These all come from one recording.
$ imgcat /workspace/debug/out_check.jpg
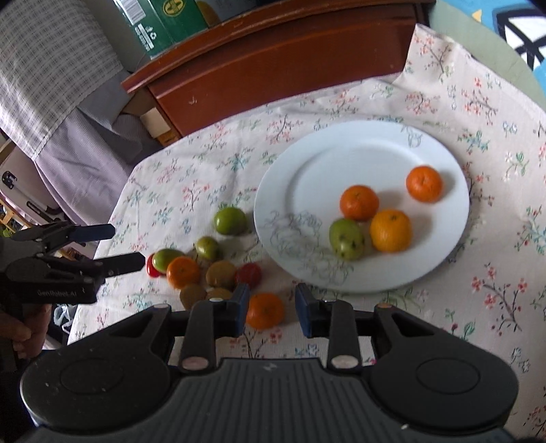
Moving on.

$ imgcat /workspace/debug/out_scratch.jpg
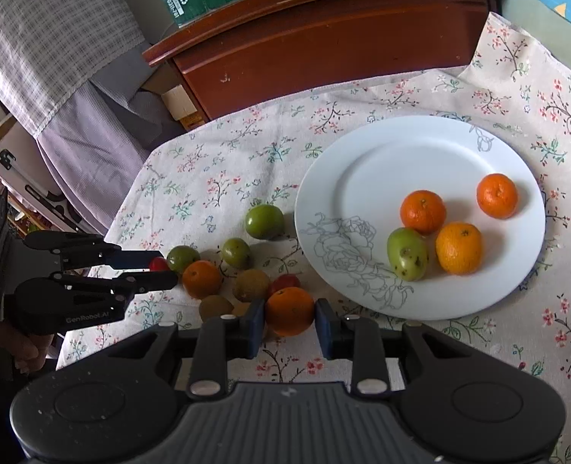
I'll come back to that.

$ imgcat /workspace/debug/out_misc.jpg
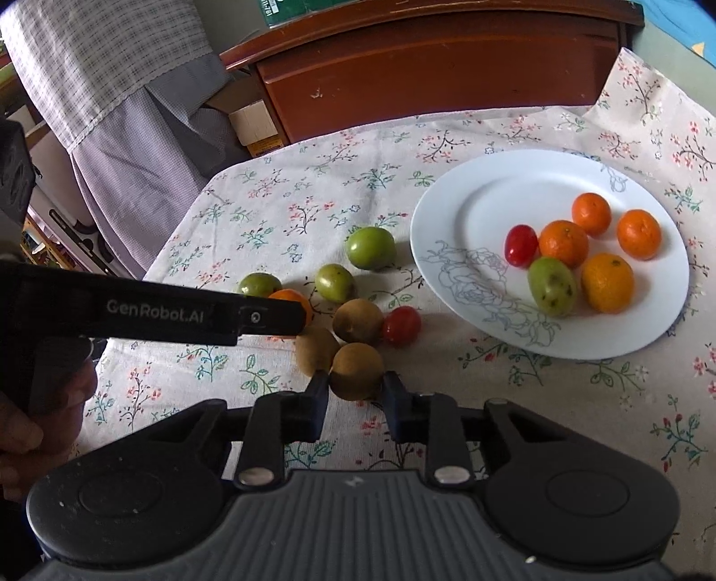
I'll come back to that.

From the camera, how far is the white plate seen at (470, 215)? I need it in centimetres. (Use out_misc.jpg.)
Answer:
23.0
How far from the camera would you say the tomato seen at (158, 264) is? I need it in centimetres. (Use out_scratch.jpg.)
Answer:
24.5
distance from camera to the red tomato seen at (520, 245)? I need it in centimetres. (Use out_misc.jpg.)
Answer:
18.0
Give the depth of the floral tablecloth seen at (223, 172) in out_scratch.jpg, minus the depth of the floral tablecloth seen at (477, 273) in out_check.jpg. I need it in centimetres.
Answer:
19.2
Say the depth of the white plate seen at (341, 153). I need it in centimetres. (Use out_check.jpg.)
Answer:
26.3
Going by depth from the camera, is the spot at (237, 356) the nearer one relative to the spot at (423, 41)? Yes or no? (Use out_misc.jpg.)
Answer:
Yes
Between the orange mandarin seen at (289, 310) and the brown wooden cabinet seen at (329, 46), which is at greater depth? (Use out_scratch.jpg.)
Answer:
brown wooden cabinet
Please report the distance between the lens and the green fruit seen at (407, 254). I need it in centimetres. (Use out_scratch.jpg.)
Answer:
15.7
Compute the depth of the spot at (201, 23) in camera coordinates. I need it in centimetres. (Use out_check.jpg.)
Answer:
24.8
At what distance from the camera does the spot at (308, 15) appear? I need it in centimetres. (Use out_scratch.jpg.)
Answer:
26.4
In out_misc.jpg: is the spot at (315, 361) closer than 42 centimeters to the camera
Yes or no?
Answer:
Yes
